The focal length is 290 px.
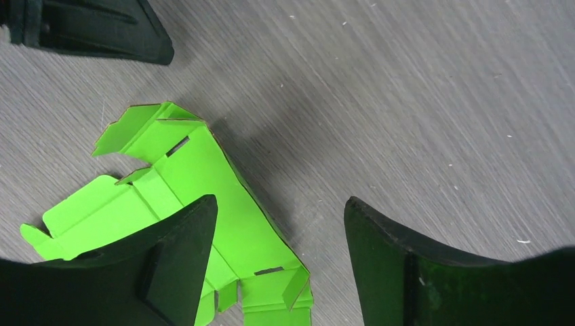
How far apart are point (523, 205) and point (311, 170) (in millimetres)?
199

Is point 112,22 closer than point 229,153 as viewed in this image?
Yes

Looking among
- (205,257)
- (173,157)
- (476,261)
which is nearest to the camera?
(476,261)

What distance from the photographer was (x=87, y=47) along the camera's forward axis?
15.7cm

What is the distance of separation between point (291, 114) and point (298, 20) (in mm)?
74

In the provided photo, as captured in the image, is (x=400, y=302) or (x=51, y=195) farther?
(x=51, y=195)

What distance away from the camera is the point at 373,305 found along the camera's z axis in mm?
102

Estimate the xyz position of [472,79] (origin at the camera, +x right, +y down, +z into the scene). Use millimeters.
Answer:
(160, -74, 246)

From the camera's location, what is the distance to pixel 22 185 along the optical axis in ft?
0.790

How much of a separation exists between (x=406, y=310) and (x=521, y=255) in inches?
11.05

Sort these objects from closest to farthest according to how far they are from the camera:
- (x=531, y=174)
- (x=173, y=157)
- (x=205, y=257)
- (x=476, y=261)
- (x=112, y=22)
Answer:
(x=476, y=261) < (x=205, y=257) < (x=112, y=22) < (x=173, y=157) < (x=531, y=174)

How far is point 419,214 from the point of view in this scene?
0.263 metres

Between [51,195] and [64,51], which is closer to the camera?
[64,51]

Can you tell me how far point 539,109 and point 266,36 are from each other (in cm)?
24.3

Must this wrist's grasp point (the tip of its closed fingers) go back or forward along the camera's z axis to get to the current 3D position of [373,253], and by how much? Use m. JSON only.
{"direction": "back", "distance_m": 0.048}

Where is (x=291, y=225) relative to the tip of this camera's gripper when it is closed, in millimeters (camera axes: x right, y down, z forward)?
(9, 34, 109)

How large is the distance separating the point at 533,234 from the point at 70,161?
41.8 centimetres

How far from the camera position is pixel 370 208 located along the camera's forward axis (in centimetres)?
12.2

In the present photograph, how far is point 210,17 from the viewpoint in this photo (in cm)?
22.8

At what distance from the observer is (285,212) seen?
25.6 cm

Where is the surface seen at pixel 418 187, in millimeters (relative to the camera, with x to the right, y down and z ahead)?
(119, 18, 259)

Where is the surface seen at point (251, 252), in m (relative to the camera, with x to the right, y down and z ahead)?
(-0.027, 0.070, 0.238)

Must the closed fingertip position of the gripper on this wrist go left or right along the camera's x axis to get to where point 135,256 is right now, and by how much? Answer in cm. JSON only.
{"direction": "left", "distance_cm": 3.4}

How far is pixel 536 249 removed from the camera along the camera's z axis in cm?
27.4

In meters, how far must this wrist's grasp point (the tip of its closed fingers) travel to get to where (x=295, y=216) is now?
0.111

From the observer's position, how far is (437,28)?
238 millimetres

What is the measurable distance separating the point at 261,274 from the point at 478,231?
0.663 feet
